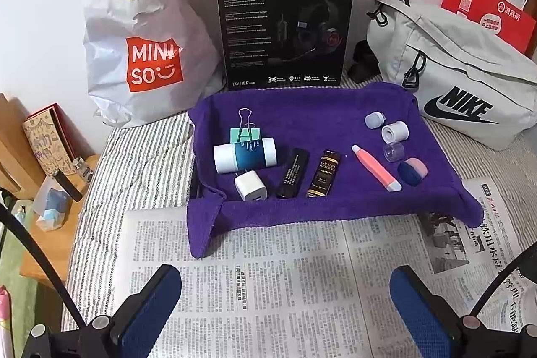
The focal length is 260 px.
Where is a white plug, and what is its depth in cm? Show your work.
Pixel: (251, 186)
Opposite edges: (239, 193), (262, 182)
Size in the image = √((262 − 239)² + (193 − 182)²) = 25 px
True size ≈ 2.8 cm
Distance from the camera = focal length × true size ÷ size in the image = 260 × 2.8 ÷ 25 = 29.1 cm
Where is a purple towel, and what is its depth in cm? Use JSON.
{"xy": [314, 109], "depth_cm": 39.0}
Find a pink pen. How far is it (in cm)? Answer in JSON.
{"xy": [376, 168], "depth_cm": 31.8}
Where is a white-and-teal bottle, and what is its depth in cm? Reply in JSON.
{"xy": [244, 155], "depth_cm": 30.2}
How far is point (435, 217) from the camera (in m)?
0.294
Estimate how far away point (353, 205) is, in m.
0.271
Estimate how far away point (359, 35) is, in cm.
44.8
